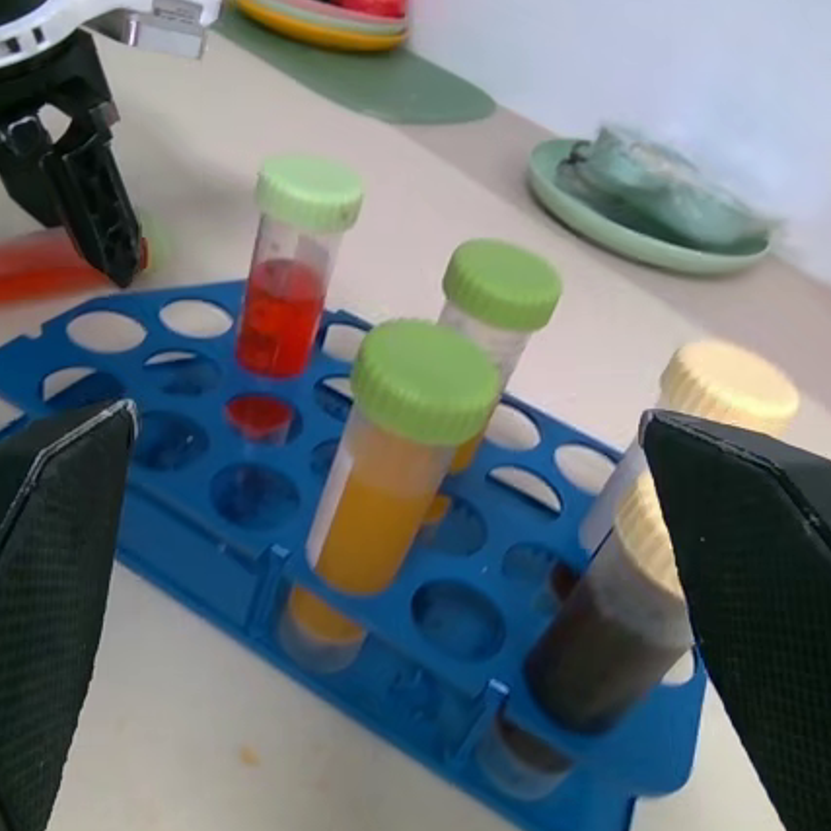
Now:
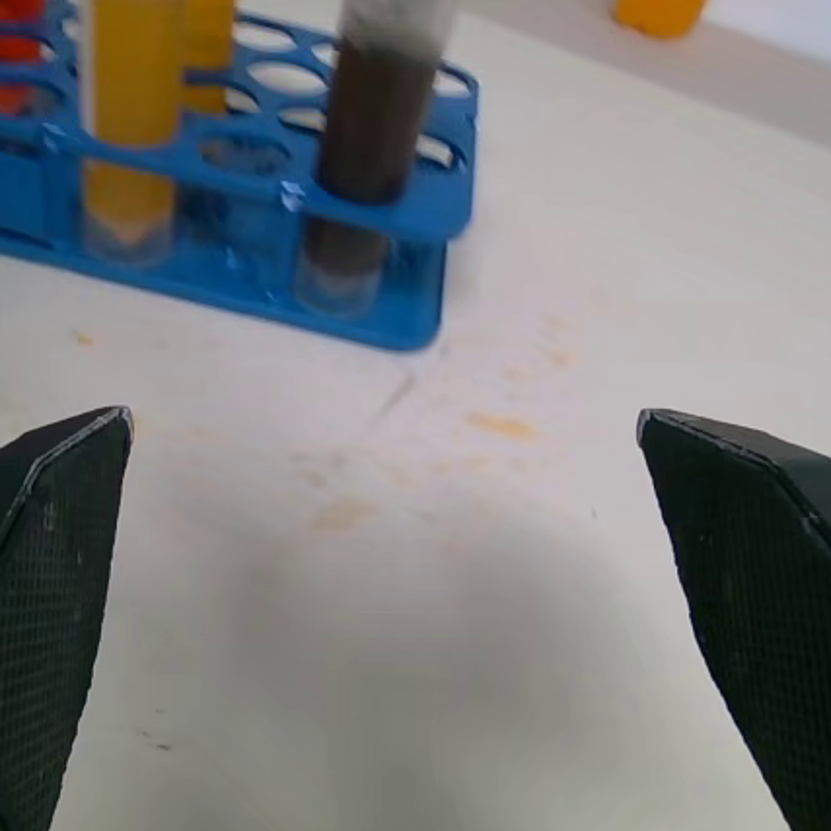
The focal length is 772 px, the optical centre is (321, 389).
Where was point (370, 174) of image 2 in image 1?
[583, 709]
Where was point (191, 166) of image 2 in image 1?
[397, 630]
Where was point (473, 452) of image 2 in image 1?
out of view
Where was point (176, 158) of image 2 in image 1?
[386, 616]
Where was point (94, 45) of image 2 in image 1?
[335, 510]
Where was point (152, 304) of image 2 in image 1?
[326, 718]
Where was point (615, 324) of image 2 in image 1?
out of view
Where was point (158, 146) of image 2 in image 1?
[372, 594]
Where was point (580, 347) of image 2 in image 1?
out of view
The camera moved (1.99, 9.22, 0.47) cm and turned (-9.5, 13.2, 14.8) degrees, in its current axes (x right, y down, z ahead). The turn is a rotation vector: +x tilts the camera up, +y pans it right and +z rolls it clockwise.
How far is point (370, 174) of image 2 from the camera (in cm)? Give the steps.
Match in image 1: (583, 709)
Lens distortion: small
Without the rotation = (583, 709) rotated by (9.5, -13.2, -14.8) degrees = (439, 508)
Shift in y = 508 - 174 = 334 px
Pixels from centre = 508 - 389 = 119 px
Depth = (focal length · move down - pixels from centre · move ahead) / shift = (772 · 9.22 - 119 · 0.47) / 334 = (7117.84 - 55.93) / 334 = 7061.91 / 334 = 21.1 cm
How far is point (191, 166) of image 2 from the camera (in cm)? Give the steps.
Match in image 1: (397, 630)
Lens distortion: small
Without the rotation = (397, 630) rotated by (9.5, -13.2, -14.8) degrees = (261, 492)
Shift in y = 492 - 166 = 326 px
Pixels from centre = 492 - 389 = 103 px
Depth = (focal length · move down - pixels from centre · move ahead) / shift = (772 · 9.22 - 103 · 0.47) / 326 = (7117.84 - 48.41) / 326 = 7069.43 / 326 = 21.7 cm
